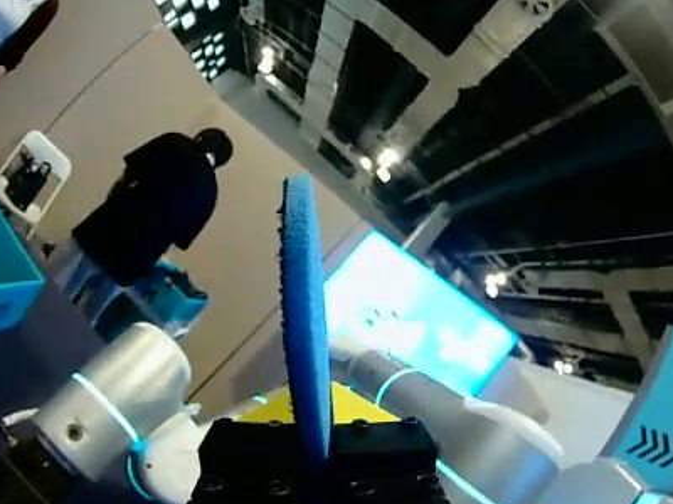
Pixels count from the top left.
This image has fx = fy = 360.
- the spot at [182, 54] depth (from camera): 6.7 feet.
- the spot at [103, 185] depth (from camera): 7.0 feet.
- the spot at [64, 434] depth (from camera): 0.7 feet.
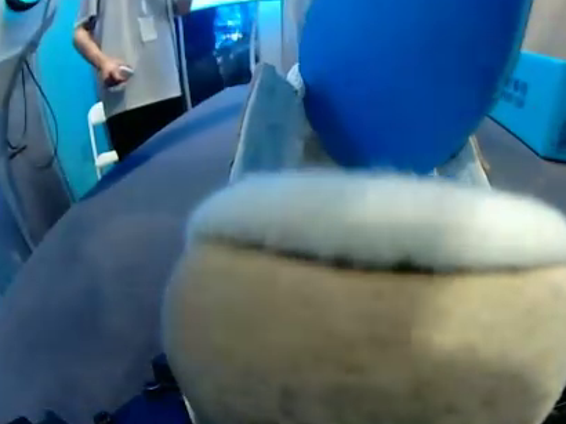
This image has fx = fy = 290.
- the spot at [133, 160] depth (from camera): 1.4 feet.
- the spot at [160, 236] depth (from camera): 0.8 feet.
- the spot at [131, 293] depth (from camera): 0.6 feet.
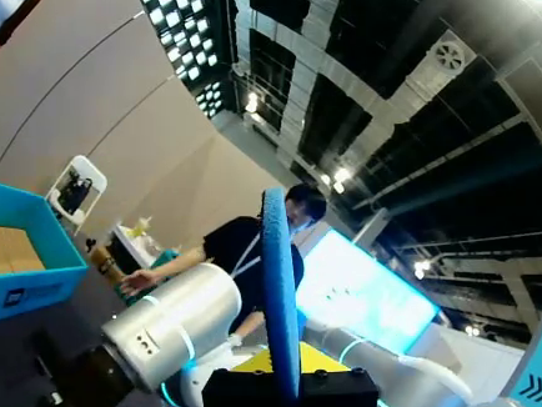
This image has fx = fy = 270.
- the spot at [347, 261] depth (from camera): 5.9 feet.
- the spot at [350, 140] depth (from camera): 21.6 feet.
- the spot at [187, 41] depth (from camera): 18.6 feet.
